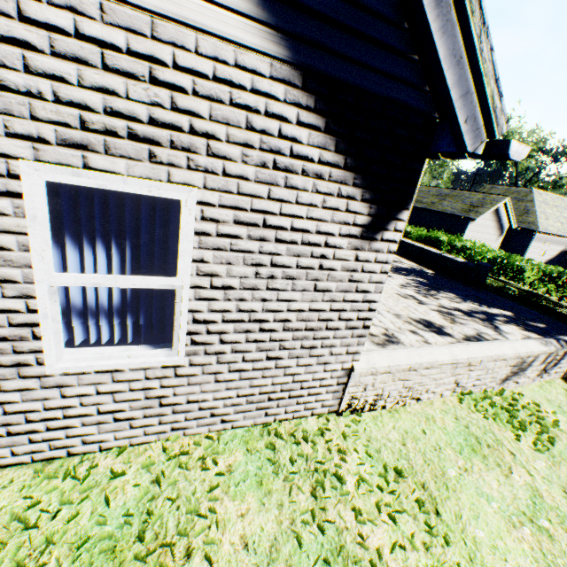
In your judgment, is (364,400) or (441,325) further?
(441,325)

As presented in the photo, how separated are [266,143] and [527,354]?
5.74 meters

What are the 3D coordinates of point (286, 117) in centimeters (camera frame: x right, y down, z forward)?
(2, -126, 216)

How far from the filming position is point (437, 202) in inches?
1110

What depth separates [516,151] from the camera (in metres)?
2.29

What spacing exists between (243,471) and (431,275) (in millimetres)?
12005

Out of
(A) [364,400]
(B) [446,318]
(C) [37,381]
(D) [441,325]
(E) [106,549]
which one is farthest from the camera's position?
(B) [446,318]

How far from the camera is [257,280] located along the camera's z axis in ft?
8.56

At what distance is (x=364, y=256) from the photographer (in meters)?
2.94

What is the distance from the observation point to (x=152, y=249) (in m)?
2.55

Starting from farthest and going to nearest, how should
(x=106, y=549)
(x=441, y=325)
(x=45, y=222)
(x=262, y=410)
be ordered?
(x=441, y=325) > (x=262, y=410) > (x=106, y=549) > (x=45, y=222)

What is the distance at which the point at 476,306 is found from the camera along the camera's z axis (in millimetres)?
9297

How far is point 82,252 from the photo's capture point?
231 centimetres

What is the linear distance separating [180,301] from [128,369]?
0.77 metres

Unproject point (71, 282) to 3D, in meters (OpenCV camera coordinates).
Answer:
(-1.58, -0.01, 2.12)

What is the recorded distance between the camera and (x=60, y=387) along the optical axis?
2359mm

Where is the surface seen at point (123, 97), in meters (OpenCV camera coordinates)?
(-1.00, -1.17, 1.78)

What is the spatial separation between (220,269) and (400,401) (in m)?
3.37

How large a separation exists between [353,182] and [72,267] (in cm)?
250

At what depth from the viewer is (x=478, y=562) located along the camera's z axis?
2.52 m

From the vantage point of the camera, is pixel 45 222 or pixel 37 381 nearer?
pixel 45 222

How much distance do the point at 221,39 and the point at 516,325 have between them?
1011cm

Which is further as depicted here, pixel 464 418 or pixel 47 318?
pixel 464 418
